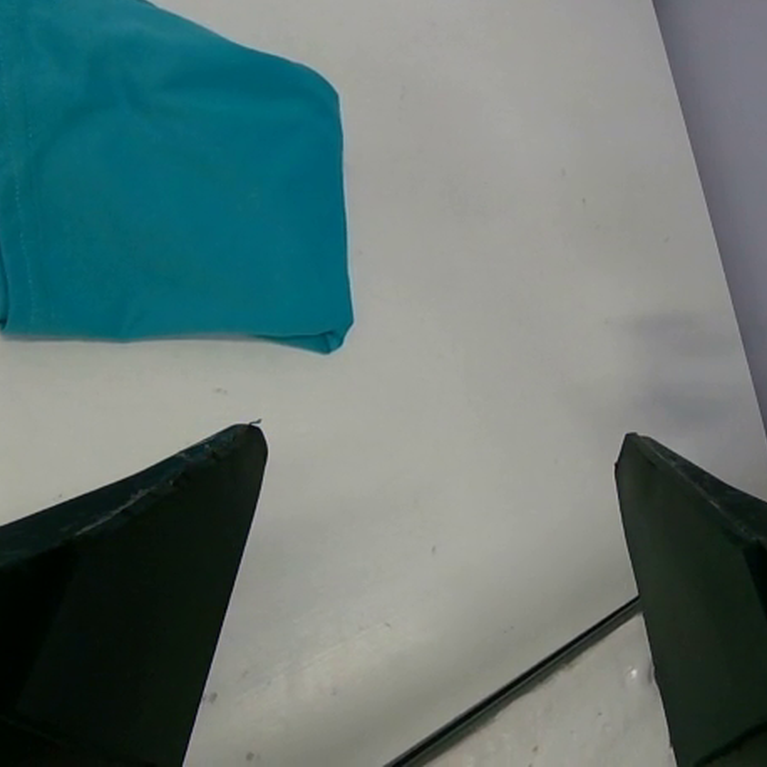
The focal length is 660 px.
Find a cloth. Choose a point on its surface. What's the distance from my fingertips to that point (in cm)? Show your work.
Where the fingertips would meet: at (438, 442), depth ≈ 14.9 cm
Cloth: at (159, 185), depth ≈ 34.0 cm
Forward = object depth − fingertip depth = 34.0 − 14.9 = 19.1 cm
Right of the fingertips ≈ -15.3 cm
Down from the fingertips ≈ -11.3 cm
Distance = √(forward² + right² + down²) = √(19.1² + (-15.3)² + (-11.3)²) = 27.0 cm
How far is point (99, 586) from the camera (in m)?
0.09
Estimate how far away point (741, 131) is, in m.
0.82
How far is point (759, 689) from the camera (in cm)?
7.8
